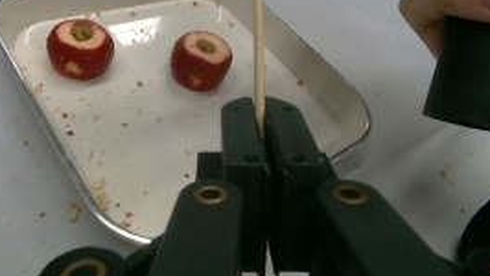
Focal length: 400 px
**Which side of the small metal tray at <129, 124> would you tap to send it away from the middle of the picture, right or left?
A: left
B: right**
B

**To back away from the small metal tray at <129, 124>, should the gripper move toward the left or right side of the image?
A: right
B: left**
A

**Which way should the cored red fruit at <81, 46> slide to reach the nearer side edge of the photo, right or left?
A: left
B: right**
A

